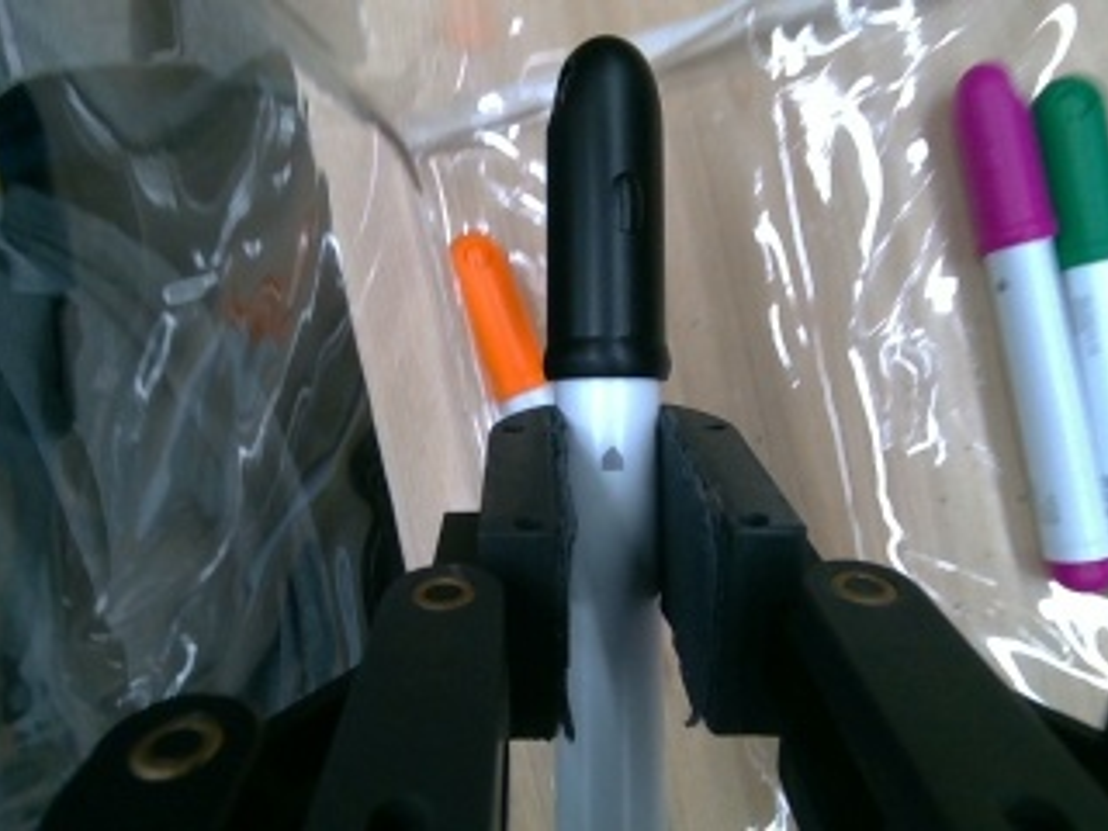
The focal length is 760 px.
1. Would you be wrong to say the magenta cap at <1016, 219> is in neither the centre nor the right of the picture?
yes
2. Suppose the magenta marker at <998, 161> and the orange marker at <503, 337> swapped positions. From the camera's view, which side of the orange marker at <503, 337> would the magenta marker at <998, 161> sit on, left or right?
left
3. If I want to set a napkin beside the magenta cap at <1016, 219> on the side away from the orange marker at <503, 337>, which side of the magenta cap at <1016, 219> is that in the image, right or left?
right
